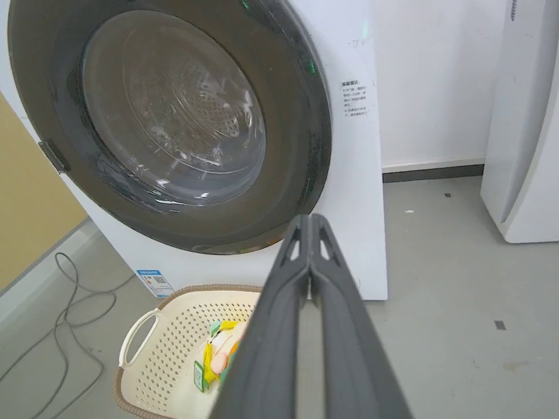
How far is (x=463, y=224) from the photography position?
75.7 centimetres

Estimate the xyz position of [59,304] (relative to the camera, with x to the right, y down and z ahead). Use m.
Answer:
(-0.705, 0.304, 0.958)

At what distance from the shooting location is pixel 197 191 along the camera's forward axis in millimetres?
563

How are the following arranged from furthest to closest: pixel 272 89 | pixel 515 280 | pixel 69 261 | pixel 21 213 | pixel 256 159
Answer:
pixel 69 261 > pixel 21 213 > pixel 515 280 > pixel 256 159 > pixel 272 89

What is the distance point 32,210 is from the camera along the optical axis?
104.5 cm

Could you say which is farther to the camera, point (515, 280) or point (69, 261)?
point (69, 261)

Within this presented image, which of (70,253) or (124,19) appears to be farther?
(70,253)

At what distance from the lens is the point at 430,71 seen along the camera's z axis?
0.753 m

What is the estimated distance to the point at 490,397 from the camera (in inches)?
17.42

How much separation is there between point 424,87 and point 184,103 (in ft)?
2.204

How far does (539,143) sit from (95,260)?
136.8 centimetres

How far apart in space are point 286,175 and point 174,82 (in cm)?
22.4

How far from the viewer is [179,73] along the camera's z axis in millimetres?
431

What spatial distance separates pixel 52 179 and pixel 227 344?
38.71 inches

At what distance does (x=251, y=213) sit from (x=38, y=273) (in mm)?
1024

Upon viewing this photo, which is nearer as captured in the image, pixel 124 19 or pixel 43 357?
pixel 124 19

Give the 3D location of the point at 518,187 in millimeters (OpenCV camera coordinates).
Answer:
(539, -49, 591)

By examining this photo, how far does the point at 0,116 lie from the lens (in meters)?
0.959

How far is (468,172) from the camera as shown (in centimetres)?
90.0

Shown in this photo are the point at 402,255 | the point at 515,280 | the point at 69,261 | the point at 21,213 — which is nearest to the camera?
the point at 515,280

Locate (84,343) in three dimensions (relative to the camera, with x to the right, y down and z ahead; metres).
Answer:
(-0.520, 0.357, 0.793)

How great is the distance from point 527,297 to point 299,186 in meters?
0.558

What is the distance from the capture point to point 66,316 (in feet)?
2.944
